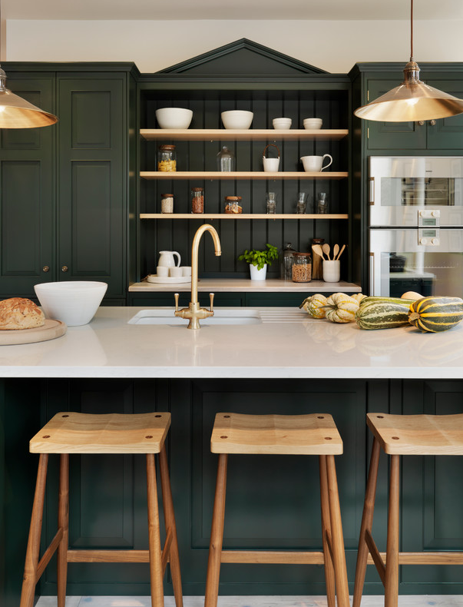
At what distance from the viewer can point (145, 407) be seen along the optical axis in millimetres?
1968

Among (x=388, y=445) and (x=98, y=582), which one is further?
(x=98, y=582)

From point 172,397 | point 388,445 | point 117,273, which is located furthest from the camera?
point 117,273

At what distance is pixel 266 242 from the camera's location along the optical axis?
4126 millimetres

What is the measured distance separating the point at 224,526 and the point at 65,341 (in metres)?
0.85

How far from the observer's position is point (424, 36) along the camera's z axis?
12.9ft

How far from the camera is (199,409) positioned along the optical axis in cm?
196

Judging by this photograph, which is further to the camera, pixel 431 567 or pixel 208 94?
pixel 208 94

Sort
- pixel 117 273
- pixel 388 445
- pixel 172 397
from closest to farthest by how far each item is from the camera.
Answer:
1. pixel 388 445
2. pixel 172 397
3. pixel 117 273

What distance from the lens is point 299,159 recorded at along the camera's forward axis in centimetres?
405

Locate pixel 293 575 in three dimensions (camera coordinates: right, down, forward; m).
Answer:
(0.22, 0.96, 2.04)

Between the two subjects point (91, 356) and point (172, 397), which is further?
point (172, 397)

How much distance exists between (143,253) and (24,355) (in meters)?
2.54

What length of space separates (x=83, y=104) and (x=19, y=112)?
1.40 meters

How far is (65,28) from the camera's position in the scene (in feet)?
13.0

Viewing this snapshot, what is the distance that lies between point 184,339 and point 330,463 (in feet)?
1.99

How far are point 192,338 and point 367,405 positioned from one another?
0.65 m

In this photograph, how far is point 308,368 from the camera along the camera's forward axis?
146 cm

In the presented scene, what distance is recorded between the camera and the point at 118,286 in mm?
3586

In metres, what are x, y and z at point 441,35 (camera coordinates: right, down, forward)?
(1.50, -1.92, 3.92)

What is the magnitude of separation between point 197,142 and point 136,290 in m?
1.25

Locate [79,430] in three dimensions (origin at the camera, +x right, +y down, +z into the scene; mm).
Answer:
(-433, 361, 1637)

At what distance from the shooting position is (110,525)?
201 centimetres
